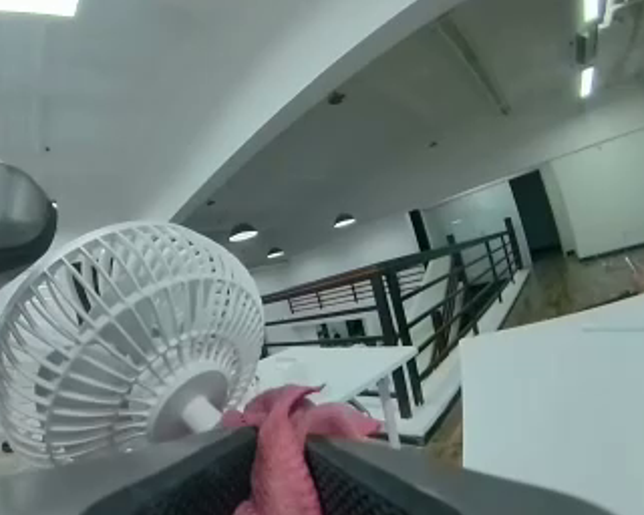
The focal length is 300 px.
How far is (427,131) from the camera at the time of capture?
208.53 inches

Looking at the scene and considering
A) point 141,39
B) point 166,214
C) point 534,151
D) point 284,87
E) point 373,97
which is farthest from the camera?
point 534,151

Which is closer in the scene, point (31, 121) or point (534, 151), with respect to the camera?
point (31, 121)

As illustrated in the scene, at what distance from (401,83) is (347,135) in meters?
1.252

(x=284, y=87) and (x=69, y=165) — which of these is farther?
(x=69, y=165)

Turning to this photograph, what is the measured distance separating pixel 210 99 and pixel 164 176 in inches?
50.65

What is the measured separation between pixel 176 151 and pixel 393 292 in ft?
8.754

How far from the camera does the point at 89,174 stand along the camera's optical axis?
3874 millimetres

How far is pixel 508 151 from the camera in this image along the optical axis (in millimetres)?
5379

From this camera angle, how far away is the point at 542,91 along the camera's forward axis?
4.523 meters

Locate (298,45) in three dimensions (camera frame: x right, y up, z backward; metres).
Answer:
(-0.115, 1.315, -1.676)

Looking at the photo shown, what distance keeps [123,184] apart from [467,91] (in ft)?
18.668

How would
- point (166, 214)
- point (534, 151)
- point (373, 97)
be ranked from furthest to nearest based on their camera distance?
point (534, 151)
point (373, 97)
point (166, 214)

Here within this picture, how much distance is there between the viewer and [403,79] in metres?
3.676

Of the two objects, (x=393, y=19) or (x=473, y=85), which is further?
(x=473, y=85)

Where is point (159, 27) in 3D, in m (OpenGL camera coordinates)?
(-1.391, 2.120, -2.151)

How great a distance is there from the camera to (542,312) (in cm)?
290.6

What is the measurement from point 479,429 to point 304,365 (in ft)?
1.181

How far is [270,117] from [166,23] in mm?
1571

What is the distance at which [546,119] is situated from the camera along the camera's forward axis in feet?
15.590

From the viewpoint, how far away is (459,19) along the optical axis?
2792mm

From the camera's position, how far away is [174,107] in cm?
285.6

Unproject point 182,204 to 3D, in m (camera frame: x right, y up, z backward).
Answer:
(-1.440, 0.572, -2.926)
